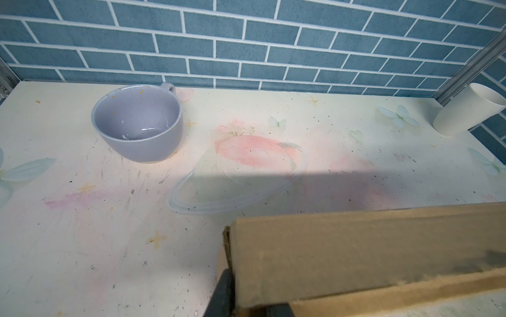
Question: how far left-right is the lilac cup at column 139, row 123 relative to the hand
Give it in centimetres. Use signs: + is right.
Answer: -20.3

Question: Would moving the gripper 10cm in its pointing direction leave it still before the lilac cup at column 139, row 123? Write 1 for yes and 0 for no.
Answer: 1

